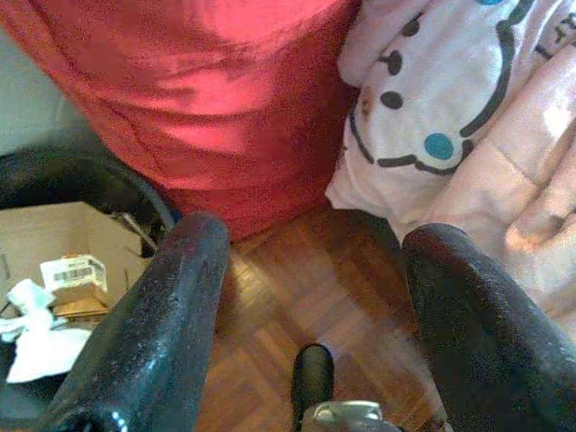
Please tell me the depth of the surface at (358,133) as seen from the camera.
(A) 7.8 centimeters
(B) 23.5 centimeters
(C) 41.0 centimeters
(D) 13.5 centimeters
C
Give me the direct distance from the surface at (470,390) to the surface at (349,285).
(A) 62.9 centimeters
(B) 28.6 centimeters
(C) 13.0 centimeters
(D) 5.9 centimeters
A
Say the depth of the surface at (54,345).
(A) 46.9 centimeters
(B) 150.3 centimeters
(C) 268.9 centimeters
(D) 84.0 centimeters
A
Can you see whether the surface at (349,285) or the surface at (470,390) is farther from the camera?
(A) the surface at (349,285)
(B) the surface at (470,390)
A
Could you estimate how far the surface at (490,305) is from the camera?
(A) 3.6 centimeters
(B) 6.6 centimeters
B
